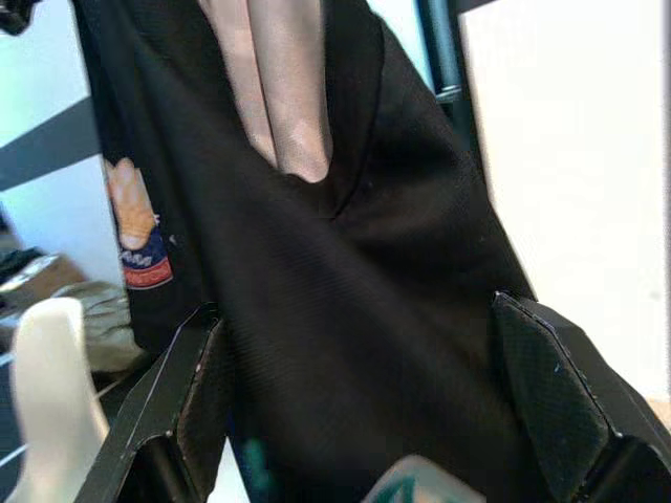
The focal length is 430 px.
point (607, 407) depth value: 2.7 inches
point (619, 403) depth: 2.7 inches
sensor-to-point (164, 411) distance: 2.7 inches
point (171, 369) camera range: 3.0 inches
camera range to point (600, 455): 2.6 inches
